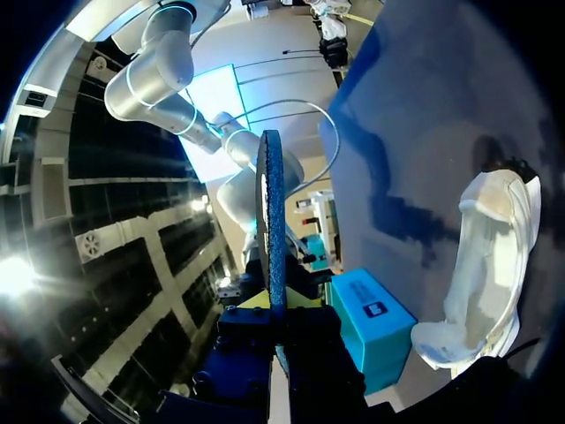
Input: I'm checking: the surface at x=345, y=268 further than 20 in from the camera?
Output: yes
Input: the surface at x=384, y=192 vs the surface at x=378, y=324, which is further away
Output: the surface at x=384, y=192
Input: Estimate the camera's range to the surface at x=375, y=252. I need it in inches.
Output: 21 in
